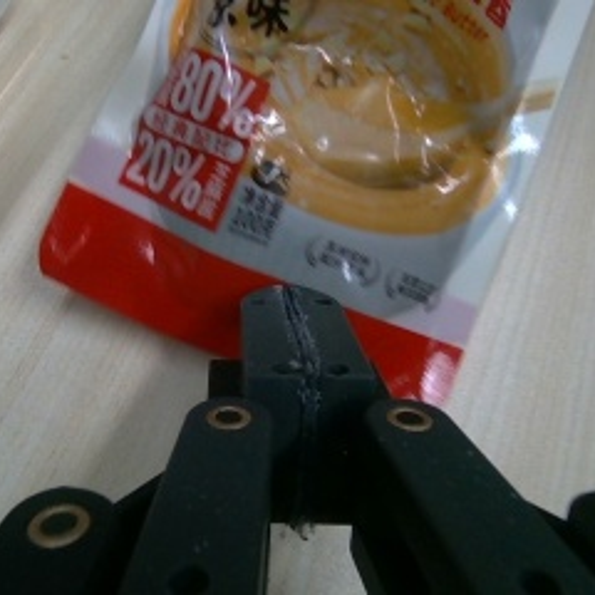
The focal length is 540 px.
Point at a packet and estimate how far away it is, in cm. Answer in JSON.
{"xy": [308, 152], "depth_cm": 11.4}
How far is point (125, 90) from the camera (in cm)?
11.5
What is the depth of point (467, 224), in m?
0.12
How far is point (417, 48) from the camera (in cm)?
11.7
